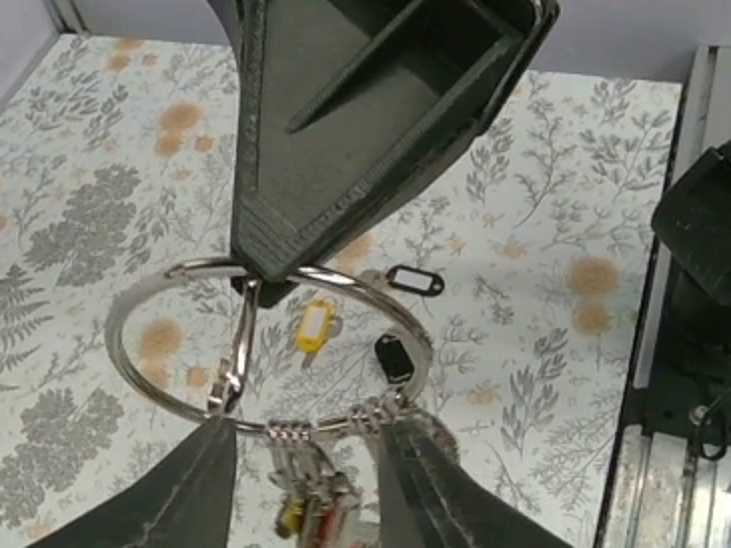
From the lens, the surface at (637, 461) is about 20.8 inches away.
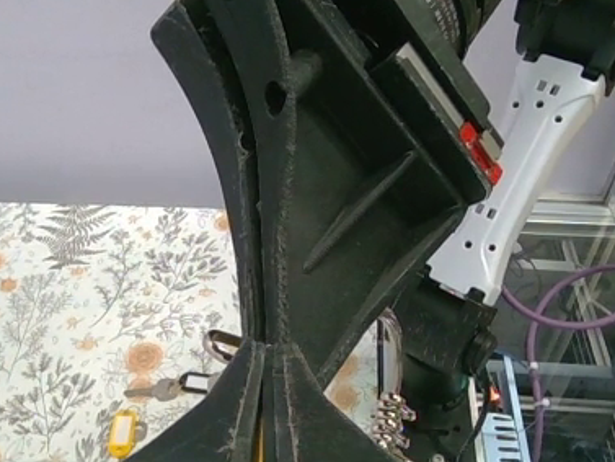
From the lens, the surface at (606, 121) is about 30.4 inches away.
